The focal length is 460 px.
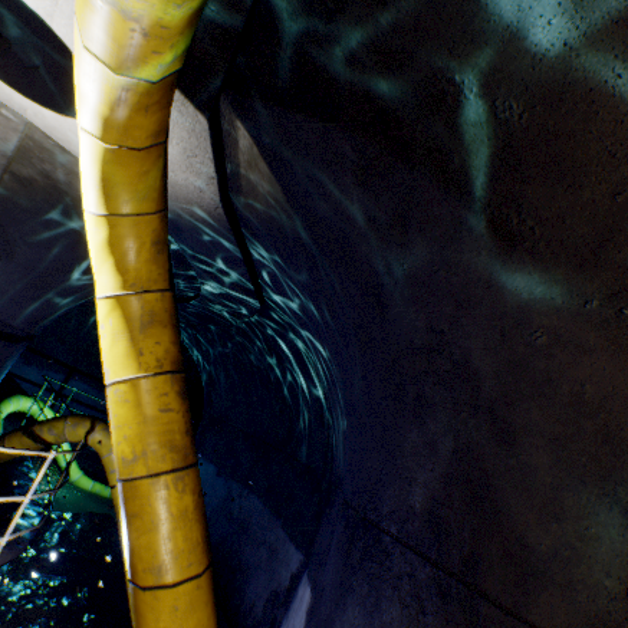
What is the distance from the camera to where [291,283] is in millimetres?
4121

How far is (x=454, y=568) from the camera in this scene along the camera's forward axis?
6.10 feet

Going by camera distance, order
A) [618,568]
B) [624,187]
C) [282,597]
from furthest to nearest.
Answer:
1. [282,597]
2. [618,568]
3. [624,187]

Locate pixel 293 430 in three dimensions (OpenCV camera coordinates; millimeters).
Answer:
(-360, 1887, 7335)

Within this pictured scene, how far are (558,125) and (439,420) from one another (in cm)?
121

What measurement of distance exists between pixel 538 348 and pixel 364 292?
103 centimetres

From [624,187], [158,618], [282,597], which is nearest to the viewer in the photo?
[624,187]

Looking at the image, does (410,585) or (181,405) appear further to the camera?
(181,405)

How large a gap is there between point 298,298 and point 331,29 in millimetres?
2757

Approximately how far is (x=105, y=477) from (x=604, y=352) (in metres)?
13.6

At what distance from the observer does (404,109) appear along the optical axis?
1710 millimetres

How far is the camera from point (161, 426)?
221cm

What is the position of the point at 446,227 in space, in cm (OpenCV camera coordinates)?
(48, -32, 181)

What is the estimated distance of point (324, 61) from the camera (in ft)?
6.01

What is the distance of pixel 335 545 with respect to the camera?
313cm

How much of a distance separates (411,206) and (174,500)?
1.73 metres

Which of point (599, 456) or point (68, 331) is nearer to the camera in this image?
point (599, 456)

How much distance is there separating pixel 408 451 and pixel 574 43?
1.70 meters

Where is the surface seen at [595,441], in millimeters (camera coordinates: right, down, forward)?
(842, 392, 1480)

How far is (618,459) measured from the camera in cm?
143

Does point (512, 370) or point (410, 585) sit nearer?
point (512, 370)

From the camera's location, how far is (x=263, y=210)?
10.5 feet

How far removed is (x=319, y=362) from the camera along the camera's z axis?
525 centimetres
